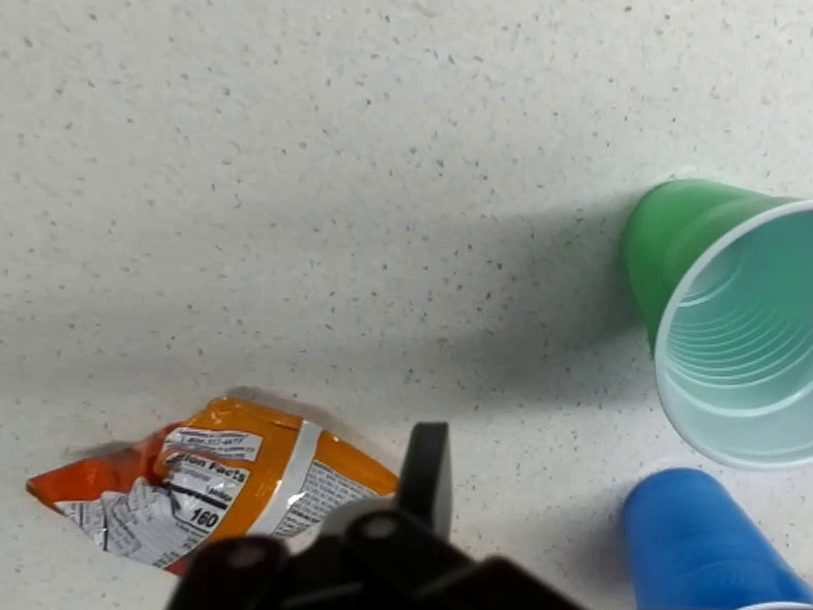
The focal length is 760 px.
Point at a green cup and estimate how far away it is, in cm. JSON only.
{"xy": [787, 285], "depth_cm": 30.6}
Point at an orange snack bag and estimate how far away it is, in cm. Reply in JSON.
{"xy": [240, 471], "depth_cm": 30.6}
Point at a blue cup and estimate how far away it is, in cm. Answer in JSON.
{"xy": [704, 561], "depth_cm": 31.4}
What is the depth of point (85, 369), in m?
0.34
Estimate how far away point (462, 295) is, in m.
0.34
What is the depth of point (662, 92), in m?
0.32
